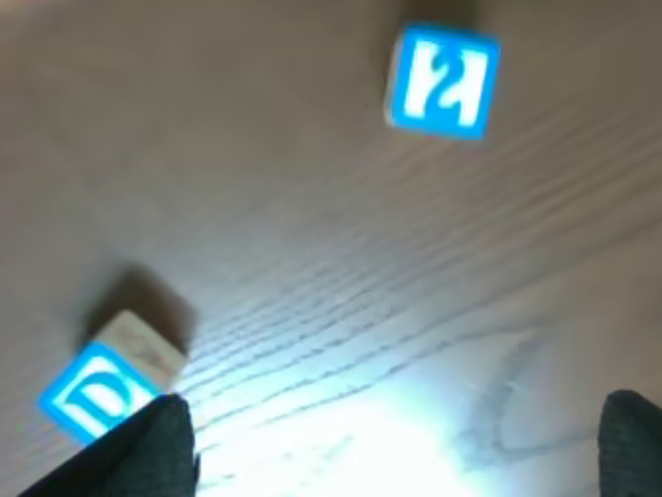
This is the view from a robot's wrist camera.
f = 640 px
Point column 594, row 430 has a depth from the camera of 24 cm.
A string stretched from point column 213, row 440 to point column 594, row 430 would measure 14 cm.
Point column 485, row 281 has a depth from the camera of 23 cm.
